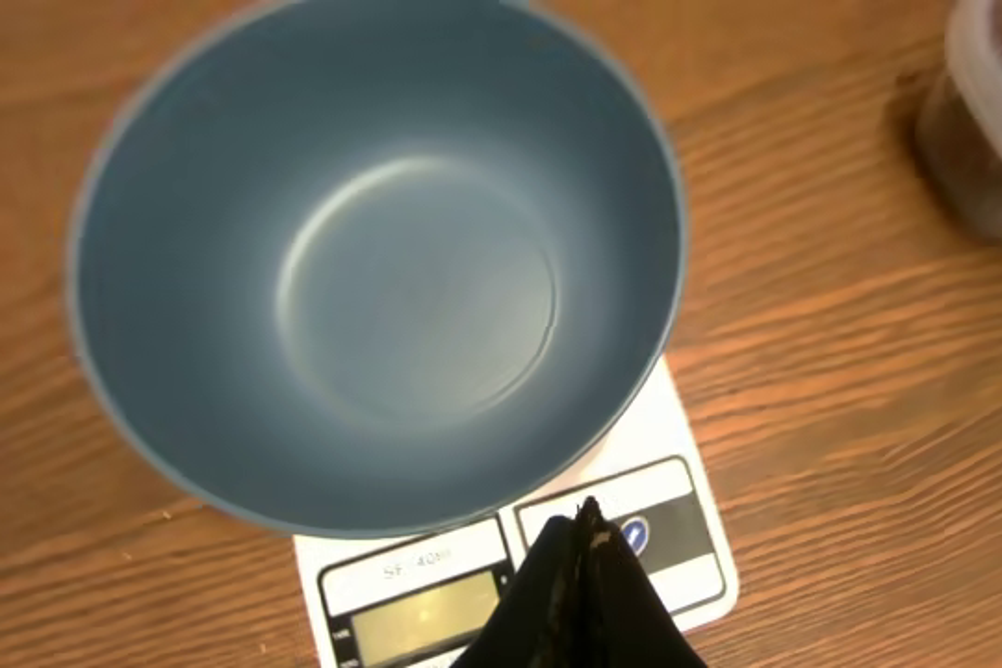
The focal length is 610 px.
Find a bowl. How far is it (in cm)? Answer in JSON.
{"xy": [180, 372], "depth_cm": 17.5}
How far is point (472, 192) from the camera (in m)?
0.232
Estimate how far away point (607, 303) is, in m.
0.206
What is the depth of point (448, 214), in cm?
23.1
